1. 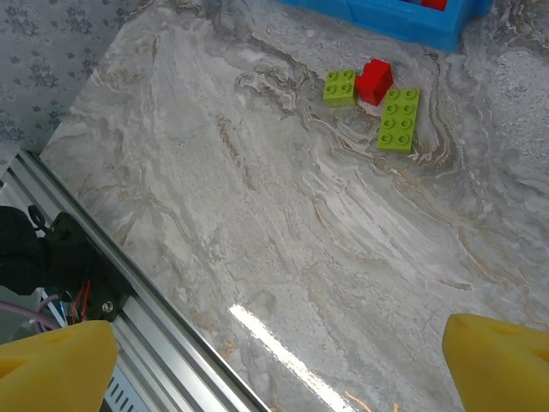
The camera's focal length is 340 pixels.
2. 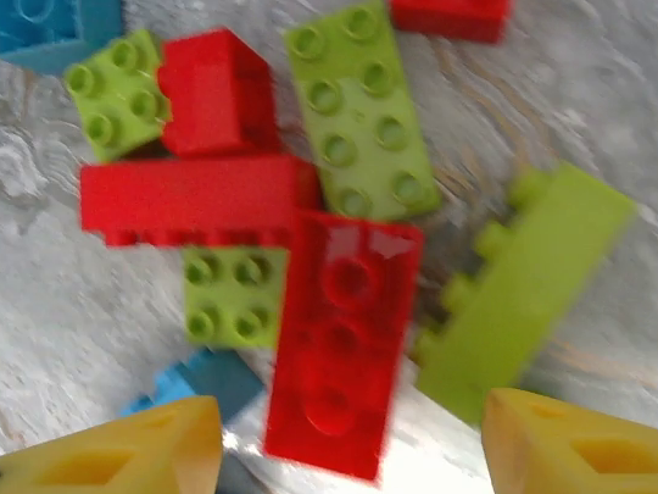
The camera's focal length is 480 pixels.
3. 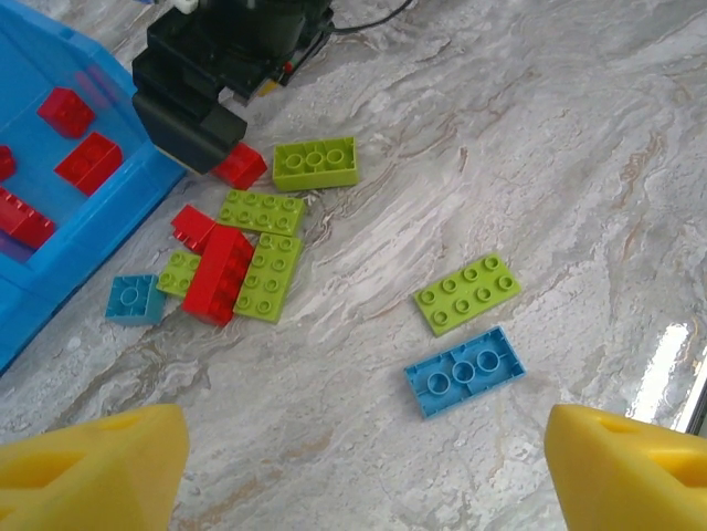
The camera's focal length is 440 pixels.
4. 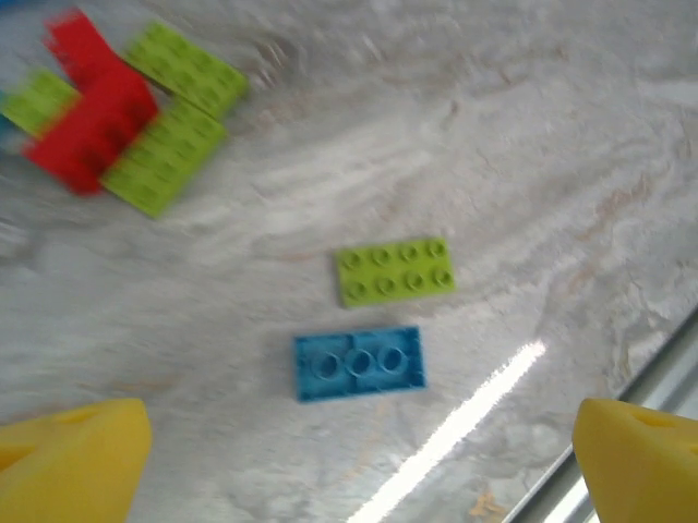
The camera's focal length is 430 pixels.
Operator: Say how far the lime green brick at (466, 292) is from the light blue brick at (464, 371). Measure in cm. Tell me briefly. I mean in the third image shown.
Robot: I get 5.3 cm.
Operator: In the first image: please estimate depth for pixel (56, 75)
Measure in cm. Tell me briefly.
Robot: Roughly 60.3 cm from the viewpoint.
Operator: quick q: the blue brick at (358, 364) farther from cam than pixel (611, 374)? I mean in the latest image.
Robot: no
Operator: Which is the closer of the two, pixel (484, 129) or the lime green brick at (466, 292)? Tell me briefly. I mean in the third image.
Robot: The lime green brick at (466, 292) is closer.
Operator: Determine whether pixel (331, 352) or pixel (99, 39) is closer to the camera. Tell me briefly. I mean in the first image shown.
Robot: That's pixel (331, 352).
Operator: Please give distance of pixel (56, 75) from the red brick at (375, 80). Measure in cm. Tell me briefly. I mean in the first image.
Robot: Somewhere around 58.1 cm.
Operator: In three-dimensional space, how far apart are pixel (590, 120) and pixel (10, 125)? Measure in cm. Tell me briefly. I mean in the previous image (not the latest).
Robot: Around 52.8 cm.
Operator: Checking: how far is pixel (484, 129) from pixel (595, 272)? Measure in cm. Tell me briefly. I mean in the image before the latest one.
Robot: I get 14.0 cm.
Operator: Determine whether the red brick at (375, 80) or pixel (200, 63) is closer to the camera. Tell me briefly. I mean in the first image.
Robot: The nearer one is the red brick at (375, 80).
